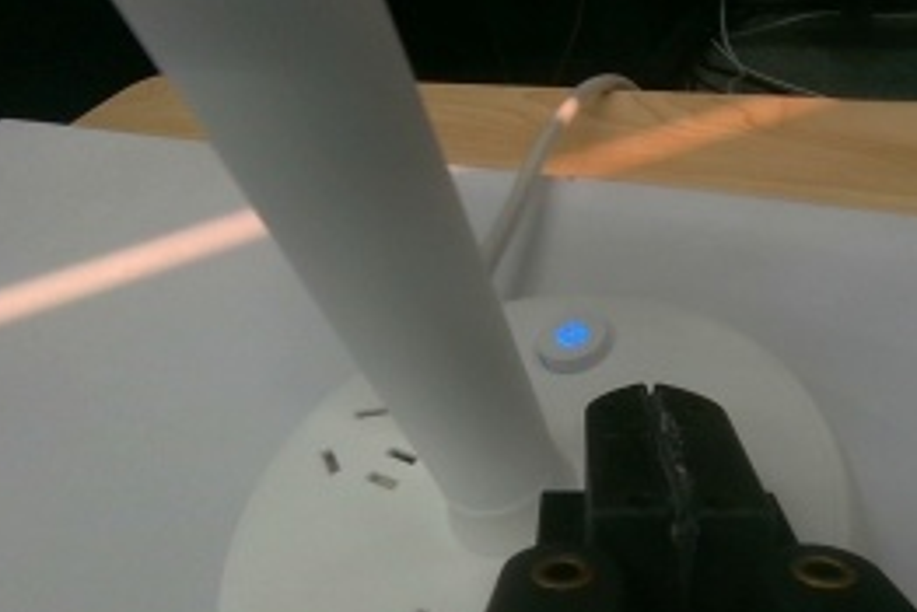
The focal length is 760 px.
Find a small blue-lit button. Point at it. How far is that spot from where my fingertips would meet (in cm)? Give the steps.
Where the fingertips would meet: at (633, 456), depth ≈ 11.2 cm
Small blue-lit button: at (575, 337), depth ≈ 16.1 cm
Ahead = object depth - fingertip depth = 16.1 - 11.2 = 4.9 cm
Right of the fingertips ≈ -0.8 cm
Down from the fingertips ≈ -2.2 cm
Total distance = sqrt(ahead^2 + right^2 + down^2) = sqrt(4.9^2 + (-0.8)^2 + (-2.2)^2) = 5.4 cm
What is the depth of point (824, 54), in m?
1.473
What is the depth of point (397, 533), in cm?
13.9
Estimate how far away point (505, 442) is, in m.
0.116
